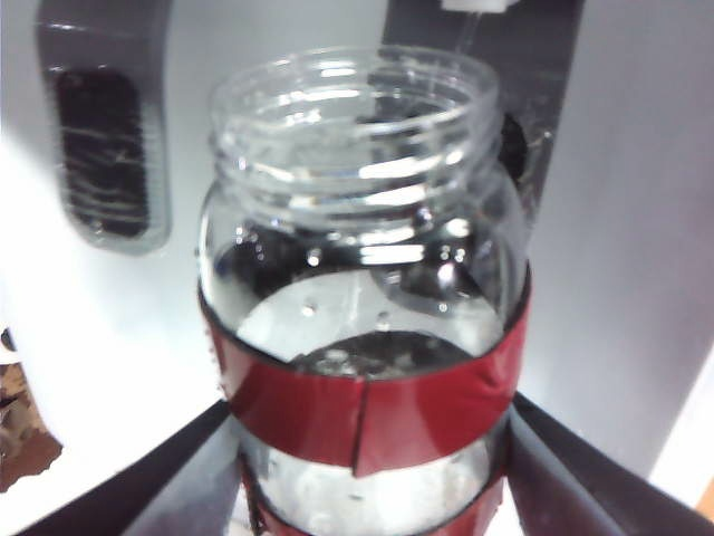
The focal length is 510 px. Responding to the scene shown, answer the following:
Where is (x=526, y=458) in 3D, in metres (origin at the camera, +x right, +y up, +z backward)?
(0.025, -0.030, -0.080)

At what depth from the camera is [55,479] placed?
0.816ft

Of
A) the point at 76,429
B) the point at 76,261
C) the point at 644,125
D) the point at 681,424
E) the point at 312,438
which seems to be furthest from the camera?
the point at 76,429

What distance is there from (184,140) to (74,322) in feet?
0.423

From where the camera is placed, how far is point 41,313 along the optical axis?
21.9 centimetres

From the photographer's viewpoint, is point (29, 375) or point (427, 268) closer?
point (427, 268)

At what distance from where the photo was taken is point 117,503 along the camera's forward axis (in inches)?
2.74

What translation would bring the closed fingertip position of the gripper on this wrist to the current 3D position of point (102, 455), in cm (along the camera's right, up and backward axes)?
(-11.4, -5.1, -14.5)

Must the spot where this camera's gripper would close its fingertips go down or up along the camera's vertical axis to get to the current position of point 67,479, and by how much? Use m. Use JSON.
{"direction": "down", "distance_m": 0.065}

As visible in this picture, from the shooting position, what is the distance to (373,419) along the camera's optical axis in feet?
0.256

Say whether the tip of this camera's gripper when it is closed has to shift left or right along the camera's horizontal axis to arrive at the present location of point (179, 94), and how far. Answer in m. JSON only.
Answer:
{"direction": "left", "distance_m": 0.041}

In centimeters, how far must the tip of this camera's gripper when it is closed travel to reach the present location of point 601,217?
9.2

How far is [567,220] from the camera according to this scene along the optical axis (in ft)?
0.434

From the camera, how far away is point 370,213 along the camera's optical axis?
0.085 m

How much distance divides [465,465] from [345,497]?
0.021m

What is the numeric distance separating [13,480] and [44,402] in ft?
0.166

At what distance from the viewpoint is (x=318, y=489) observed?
84 mm

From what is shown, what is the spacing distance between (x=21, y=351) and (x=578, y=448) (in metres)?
0.230

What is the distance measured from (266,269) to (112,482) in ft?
0.126

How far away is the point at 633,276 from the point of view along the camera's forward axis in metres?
0.131

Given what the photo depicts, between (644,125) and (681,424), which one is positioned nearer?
(644,125)

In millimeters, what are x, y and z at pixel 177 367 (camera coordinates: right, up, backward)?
(-90, -49, -248)

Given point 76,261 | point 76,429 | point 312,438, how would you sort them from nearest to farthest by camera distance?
1. point 312,438
2. point 76,261
3. point 76,429

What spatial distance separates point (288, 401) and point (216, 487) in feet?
0.079

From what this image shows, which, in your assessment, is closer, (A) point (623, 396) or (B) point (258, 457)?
(B) point (258, 457)

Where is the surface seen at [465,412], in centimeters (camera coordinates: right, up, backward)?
(1.7, -2.4, -8.2)

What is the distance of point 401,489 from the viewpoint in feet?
0.275
